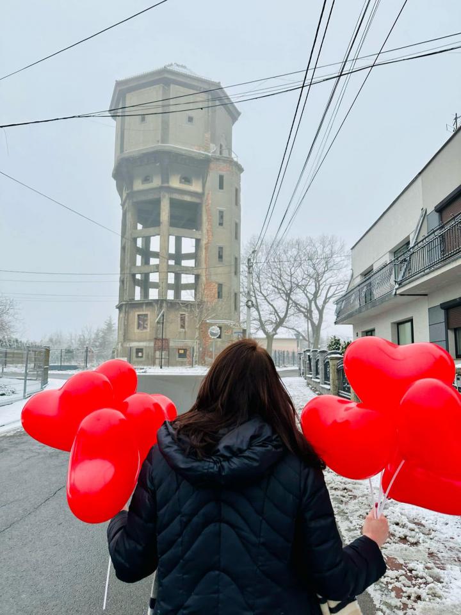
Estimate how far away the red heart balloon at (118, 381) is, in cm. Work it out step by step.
Endpoints: (108, 360), (129, 396)
Actual size ≈ 24.2 cm
Apparent size = √((129 − 108)² + (396 − 360)²) = 42 px
Focal length ≈ 390 px
Depth = focal length × actual size ÷ apparent size = 390 × 24.2 ÷ 42 = 224.7 cm
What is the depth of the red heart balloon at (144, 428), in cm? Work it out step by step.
Endpoints: (125, 400), (145, 458)
Actual size ≈ 31.3 cm
Apparent size = √((145 − 125)² + (458 − 400)²) = 61 px
Depth = focal length × actual size ÷ apparent size = 390 × 31.3 ÷ 61 = 200.1 cm
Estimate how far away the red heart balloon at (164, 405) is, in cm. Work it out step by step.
Endpoints: (157, 393), (173, 420)
Actual size ≈ 16.7 cm
Apparent size = √((173 − 157)² + (420 − 393)²) = 31 px
Depth = focal length × actual size ÷ apparent size = 390 × 16.7 ÷ 31 = 210.1 cm
